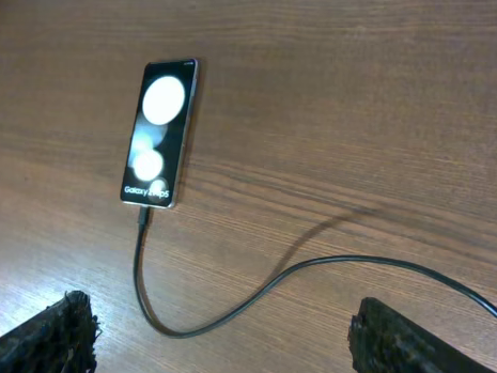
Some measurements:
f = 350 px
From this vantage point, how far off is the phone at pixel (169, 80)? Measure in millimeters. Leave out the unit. 390
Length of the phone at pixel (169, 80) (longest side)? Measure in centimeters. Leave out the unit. 16.3
